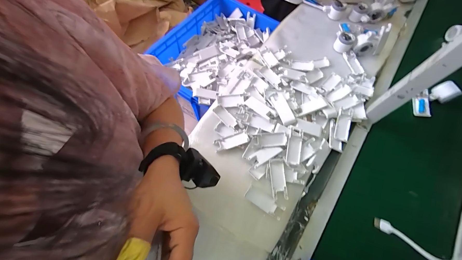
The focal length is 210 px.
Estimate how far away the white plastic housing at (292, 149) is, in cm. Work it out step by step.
Edges: (296, 132), (291, 165)
Physical size ≈ 9.5 cm
Size in the image = √((296 − 291)² + (165 − 132)²) = 33 px
Distance from the camera = focal length × physical size ÷ size in the image = 210 × 9.5 ÷ 33 = 60.5 cm
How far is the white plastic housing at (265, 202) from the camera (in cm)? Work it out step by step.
Edges: (247, 190), (281, 213)
Physical size ≈ 10.7 cm
Size in the image = √((281 − 247)² + (213 − 190)²) = 41 px
Distance from the camera = focal length × physical size ÷ size in the image = 210 × 10.7 ÷ 41 = 54.8 cm
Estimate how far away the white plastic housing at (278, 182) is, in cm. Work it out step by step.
Edges: (271, 159), (276, 199)
Physical size ≈ 10.9 cm
Size in the image = √((276 − 271)² + (199 − 159)²) = 40 px
Distance from the camera = focal length × physical size ÷ size in the image = 210 × 10.9 ÷ 40 = 57.2 cm
